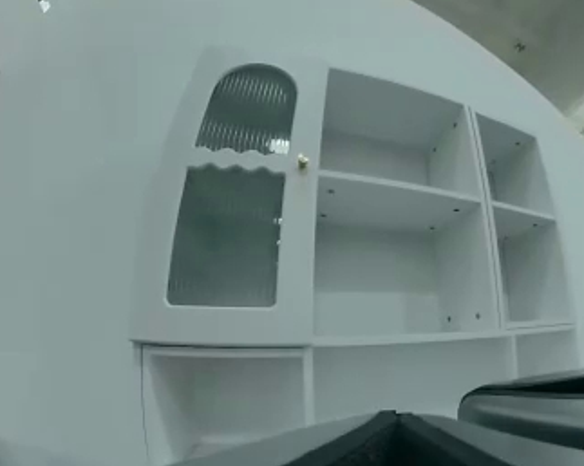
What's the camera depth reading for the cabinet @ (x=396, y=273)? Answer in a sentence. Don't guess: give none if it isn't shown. The range from the camera to the cabinet @ (x=396, y=273) is 71.3 centimetres.
